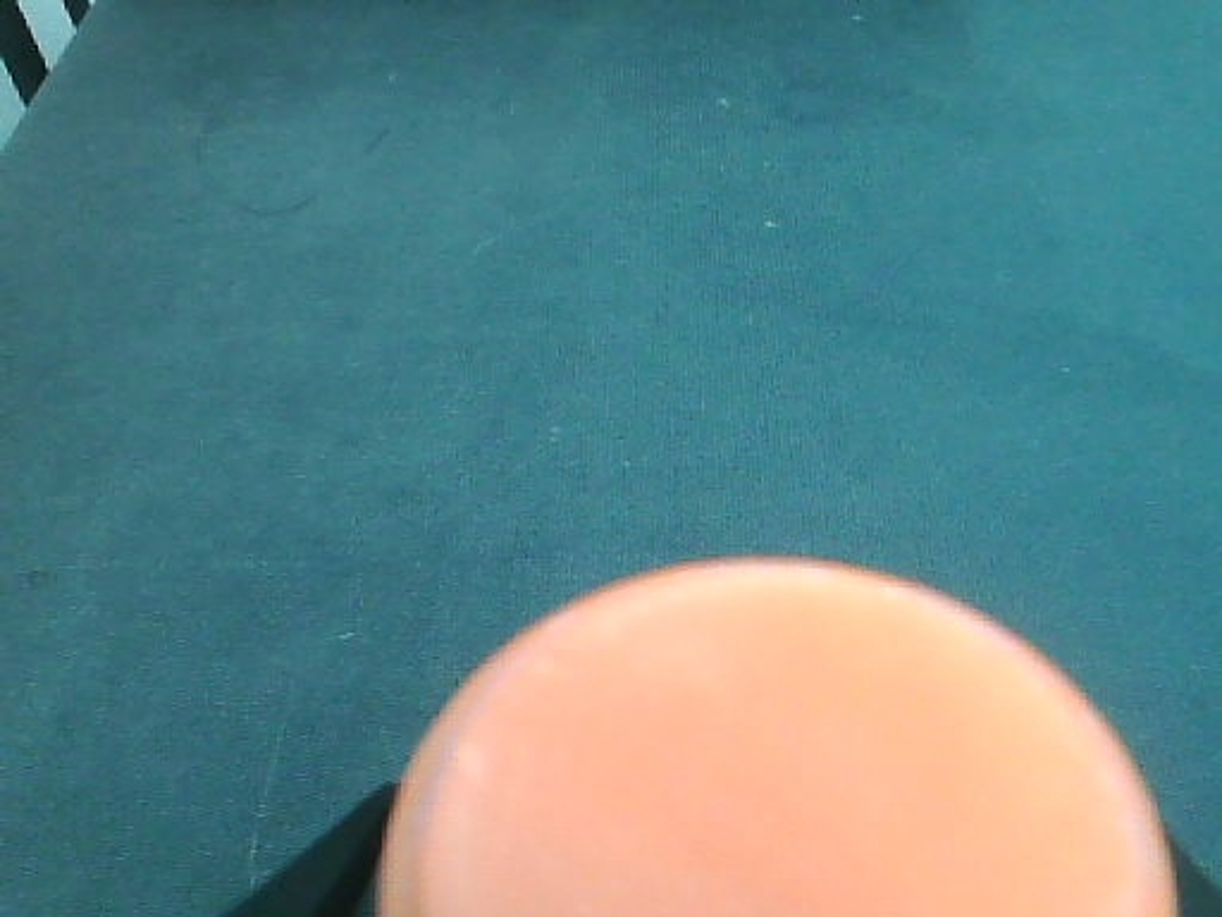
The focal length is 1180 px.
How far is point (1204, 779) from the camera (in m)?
0.408
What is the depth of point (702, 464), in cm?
50.4
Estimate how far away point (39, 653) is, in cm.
45.3
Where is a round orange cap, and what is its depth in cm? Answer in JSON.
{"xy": [779, 839], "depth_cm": 7.7}
